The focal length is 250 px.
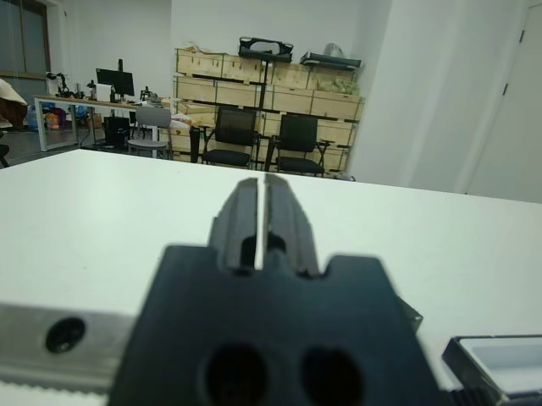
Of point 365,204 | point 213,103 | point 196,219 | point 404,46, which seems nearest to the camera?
point 196,219

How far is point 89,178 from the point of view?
466mm

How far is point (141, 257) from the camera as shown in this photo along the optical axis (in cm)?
27.4

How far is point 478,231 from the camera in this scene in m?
0.453

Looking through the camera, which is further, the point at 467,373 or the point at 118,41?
the point at 118,41

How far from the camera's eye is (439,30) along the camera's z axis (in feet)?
6.757

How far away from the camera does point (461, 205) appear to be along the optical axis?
0.575 m

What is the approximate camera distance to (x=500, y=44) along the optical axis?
1.941 metres

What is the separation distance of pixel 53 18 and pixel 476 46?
5111 millimetres

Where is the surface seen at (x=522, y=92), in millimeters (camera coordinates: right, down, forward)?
(2020, -861, 1822)

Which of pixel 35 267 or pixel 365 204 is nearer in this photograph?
pixel 35 267

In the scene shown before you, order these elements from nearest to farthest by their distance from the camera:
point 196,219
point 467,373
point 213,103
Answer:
1. point 467,373
2. point 196,219
3. point 213,103

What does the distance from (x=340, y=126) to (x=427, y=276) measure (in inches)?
103.92

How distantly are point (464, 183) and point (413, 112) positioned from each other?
2.778 feet

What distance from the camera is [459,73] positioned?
211.1 centimetres

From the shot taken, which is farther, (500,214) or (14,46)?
(14,46)

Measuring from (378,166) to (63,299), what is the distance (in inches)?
109.95

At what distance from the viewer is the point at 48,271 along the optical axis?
0.239 meters

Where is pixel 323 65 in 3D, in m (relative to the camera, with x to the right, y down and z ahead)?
(0.687, -1.467, 2.624)

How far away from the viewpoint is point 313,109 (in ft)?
8.857

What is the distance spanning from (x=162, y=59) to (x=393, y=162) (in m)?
3.337

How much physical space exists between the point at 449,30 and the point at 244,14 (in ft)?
6.791

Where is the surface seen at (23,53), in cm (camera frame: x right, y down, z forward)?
(-342.2, -219.9, 347.5)
